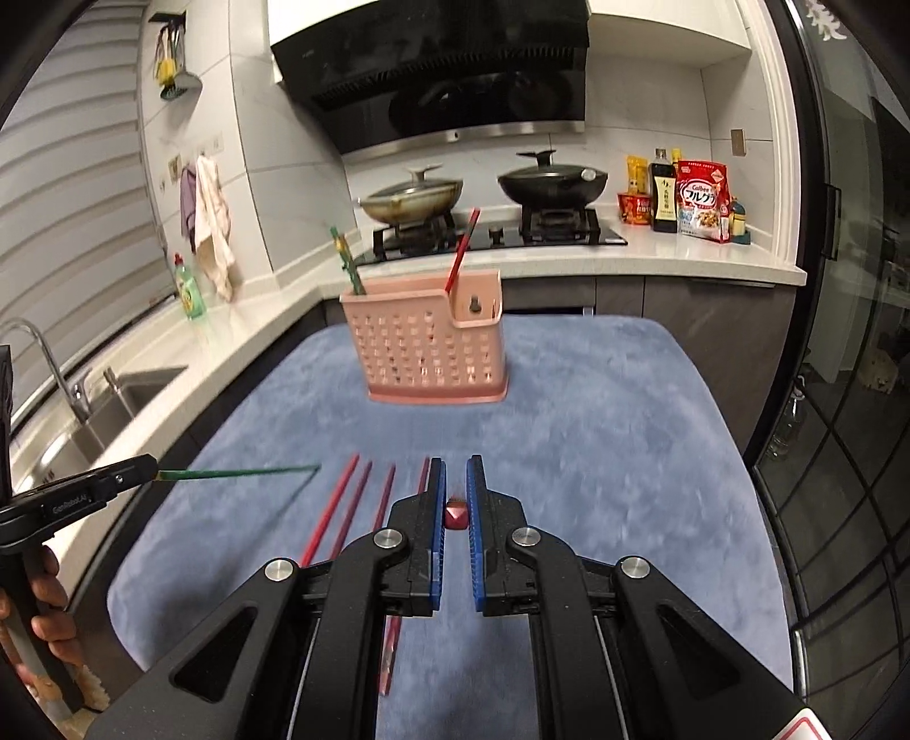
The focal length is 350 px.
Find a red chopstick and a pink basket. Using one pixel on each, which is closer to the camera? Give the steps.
Red chopstick: pixel (317, 535), depth ≈ 28.9 cm
Pink basket: pixel (421, 342), depth ≈ 39.8 cm
Compare the depths: 28.9 < 39.8
Answer: red chopstick
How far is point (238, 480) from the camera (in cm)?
36.0
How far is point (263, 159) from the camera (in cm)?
72.7
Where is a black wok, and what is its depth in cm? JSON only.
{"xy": [547, 186], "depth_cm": 77.8}
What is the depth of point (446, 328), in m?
0.382
